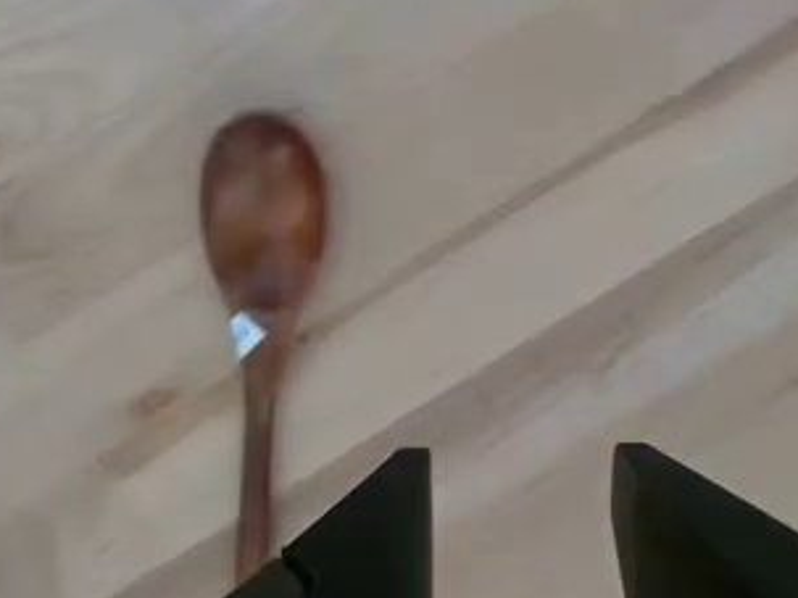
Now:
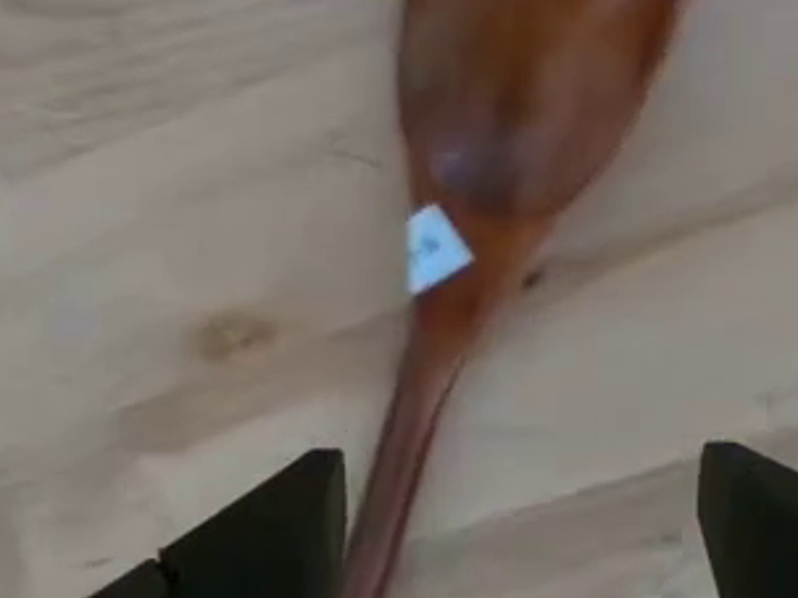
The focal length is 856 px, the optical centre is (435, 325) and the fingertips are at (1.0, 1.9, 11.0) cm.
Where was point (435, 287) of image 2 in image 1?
[251, 353]
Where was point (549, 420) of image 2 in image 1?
[331, 409]
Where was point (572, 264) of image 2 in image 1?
[316, 329]
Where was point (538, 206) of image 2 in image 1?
[292, 302]
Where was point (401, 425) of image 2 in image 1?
[254, 428]
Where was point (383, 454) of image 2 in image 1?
[247, 446]
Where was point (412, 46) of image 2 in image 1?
[211, 240]
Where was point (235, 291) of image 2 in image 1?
[149, 378]
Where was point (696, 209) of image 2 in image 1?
[368, 291]
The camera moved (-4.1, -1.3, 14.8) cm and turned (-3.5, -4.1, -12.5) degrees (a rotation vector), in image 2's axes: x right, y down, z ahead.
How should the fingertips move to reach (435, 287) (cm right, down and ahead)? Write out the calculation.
Match in image 1: (251, 353)
Lens distortion: small
With the camera's turn undone = (251, 353) rotated by (3.5, 4.1, 12.5) degrees = (318, 268)
Shift in x = 318 - 435 = -117 px
Pixels from centre = 318 - 435 = -117 px
Depth = (focal length * move right - pixels from centre * move ahead) / shift = (856 * (-4.1) - (-117) * 14.8) / (-117) = (-3509.6 - (-1731.6)) / (-117) = -1778 / (-117) = 15.2 cm
Right of the camera = (x - centre x) * depth / focal length = (435 - 435) * 15.2 / 856 = 0.0 cm
Down from the camera = (y - centre y) * depth / focal length = (287 - 325) * 15.2 / 856 = -0.7 cm
From the fingertips = (right, down, depth) - fingertips = (0.0, -0.7, 15.2) - (1.0, 1.9, 11.0) = (-1.0, -2.6, 4.2) cm
Would the fingertips close on that exact spot? no
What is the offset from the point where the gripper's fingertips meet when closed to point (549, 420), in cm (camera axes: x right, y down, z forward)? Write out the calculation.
Match in image 1: (331, 409)
Lens distortion: small
With the camera's turn undone = (331, 409) rotated by (3.5, 4.1, 12.5) degrees = (383, 339)
Shift in x = 383 - 549 = -166 px
Pixels from centre = 383 - 435 = -52 px
Depth = (focal length * move right - pixels from centre * move ahead) / shift = (856 * (-4.1) - (-52) * 14.8) / (-166) = (-3509.6 - (-769.6)) / (-166) = -2740 / (-166) = 16.5 cm
Right of the camera = (x - centre x) * depth / focal length = (549 - 435) * 16.5 / 856 = 2.2 cm
Down from the camera = (y - centre y) * depth / focal length = (420 - 325) * 16.5 / 856 = 1.8 cm
From the fingertips = (right, down, depth) - fingertips = (2.2, 1.8, 16.5) - (1.0, 1.9, 11.0) = (1.2, -0.1, 5.5) cm
Would the fingertips close on that exact spot? no
